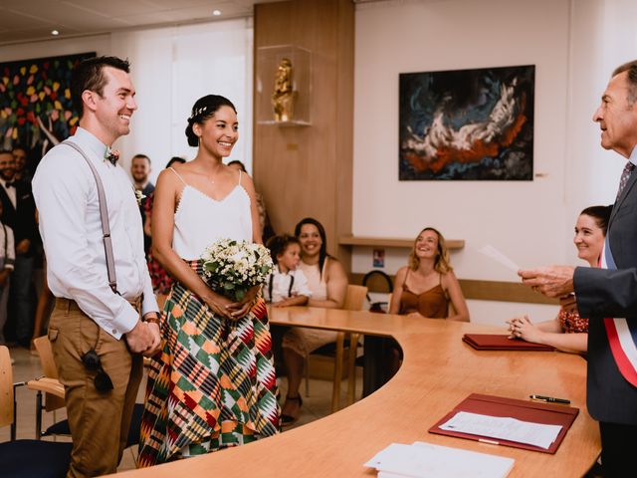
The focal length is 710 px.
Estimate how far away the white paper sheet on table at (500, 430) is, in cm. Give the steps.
Edges: (445, 421), (556, 438)
Physical size across the view ≈ 32.6 cm
Size in pixels = √((556 - 445)² + (438 - 421)²) = 112 px
Depth = focal length × physical size / size in pixels = 710 × 32.6 / 112 = 206.7 cm
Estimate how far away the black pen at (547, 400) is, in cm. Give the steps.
Edges: (529, 396), (570, 403)
Physical size across the view ≈ 14.5 cm
Size in pixels = √((570 - 529)² + (403 - 396)²) = 42 px
Depth = focal length × physical size / size in pixels = 710 × 14.5 / 42 = 245.1 cm
